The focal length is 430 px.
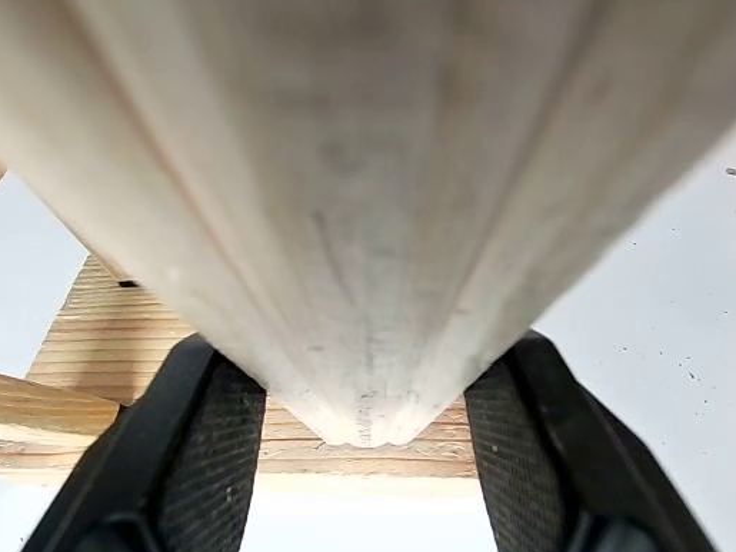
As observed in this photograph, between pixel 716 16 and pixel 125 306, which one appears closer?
pixel 716 16

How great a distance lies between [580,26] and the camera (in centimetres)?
3.5

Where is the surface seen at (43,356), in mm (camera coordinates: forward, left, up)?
(170, 132, -33)

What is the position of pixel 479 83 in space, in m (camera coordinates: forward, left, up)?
(0.037, -0.009, 0.016)

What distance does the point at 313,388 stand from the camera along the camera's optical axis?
7.5cm

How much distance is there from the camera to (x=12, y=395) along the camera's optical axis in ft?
0.43

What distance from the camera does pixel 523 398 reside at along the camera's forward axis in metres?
0.07

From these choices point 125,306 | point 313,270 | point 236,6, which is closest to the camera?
point 236,6

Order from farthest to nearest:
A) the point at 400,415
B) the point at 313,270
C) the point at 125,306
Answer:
the point at 125,306 > the point at 400,415 > the point at 313,270

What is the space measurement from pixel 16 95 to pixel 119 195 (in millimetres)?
12

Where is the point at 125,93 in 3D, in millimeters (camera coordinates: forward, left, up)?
(37, 21, 16)

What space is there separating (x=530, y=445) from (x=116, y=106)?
0.212ft

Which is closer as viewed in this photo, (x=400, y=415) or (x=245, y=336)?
(x=245, y=336)

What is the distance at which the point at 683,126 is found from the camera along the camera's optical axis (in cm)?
4.3

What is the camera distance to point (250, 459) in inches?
3.13

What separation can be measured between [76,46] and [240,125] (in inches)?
0.53

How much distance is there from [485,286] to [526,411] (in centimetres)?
2.1

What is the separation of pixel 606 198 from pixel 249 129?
3.8 centimetres

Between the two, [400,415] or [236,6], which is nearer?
[236,6]

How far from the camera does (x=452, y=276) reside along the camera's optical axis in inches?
2.14

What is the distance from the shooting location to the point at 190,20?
0.03 meters

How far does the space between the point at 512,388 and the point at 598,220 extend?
29 millimetres

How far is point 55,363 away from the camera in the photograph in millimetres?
168
